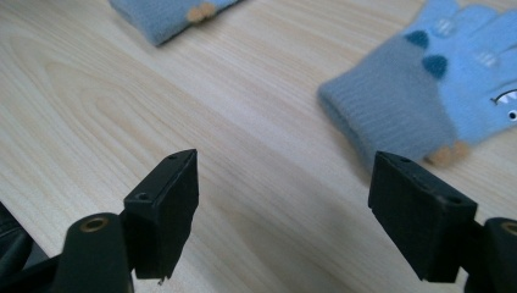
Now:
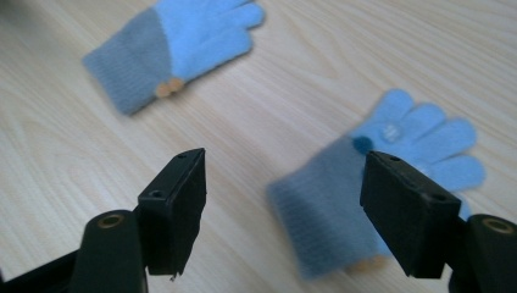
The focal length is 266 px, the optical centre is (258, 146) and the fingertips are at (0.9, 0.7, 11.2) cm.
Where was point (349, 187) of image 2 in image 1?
[407, 79]
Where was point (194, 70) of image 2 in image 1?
out of view
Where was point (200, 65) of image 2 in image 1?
out of view
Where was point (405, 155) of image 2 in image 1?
[463, 48]
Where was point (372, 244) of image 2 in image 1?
[451, 130]
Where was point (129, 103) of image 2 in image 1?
[160, 27]
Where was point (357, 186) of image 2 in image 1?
[418, 77]
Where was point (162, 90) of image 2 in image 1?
[194, 13]
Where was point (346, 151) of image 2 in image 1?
[401, 46]
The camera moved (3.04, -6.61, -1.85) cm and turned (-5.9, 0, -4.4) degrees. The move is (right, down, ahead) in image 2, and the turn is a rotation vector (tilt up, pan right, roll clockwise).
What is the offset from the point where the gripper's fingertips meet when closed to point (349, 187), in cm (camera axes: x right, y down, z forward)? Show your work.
In image 1: (407, 79)
Lens distortion: small
With the camera's turn undone = (407, 79) rotated by (5.9, 0, 4.4) degrees = (417, 61)
Parallax in y = 61 - 187 = -126 px
Pixels from centre = 61 - 146 = -85 px
Depth = (focal length * move down - pixels from centre * move ahead) / parallax = (266 * (-6.61) - (-85) * (-1.85)) / (-126) = (-1758.26 - 157.25) / (-126) = -1915.51 / (-126) = 15.2 cm
Right of the camera = (x - centre x) * depth / focal length = (349 - 258) * 15.2 / 266 = 5.2 cm
Down from the camera = (y - centre y) * depth / focal length = (187 - 146) * 15.2 / 266 = 2.3 cm
Offset = (right, down, depth) - fingertips = (5.2, 2.3, 15.2) - (0.9, 0.7, 11.2) = (4.3, 1.6, 4.0) cm
Between the fingers? no
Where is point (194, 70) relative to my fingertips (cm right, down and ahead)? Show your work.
In image 1: out of view, so can't triangulate
Depth ~ 18.3 cm
Right of the camera = (x - centre x) * depth / focal length = (194 - 258) * 18.3 / 266 = -4.4 cm
Down from the camera = (y - centre y) * depth / focal length = (70 - 146) * 18.3 / 266 = -5.2 cm
Offset = (right, down, depth) - fingertips = (-4.4, -5.2, 18.3) - (0.9, 0.7, 11.2) = (-5.3, -5.9, 7.1) cm
Between the fingers? no
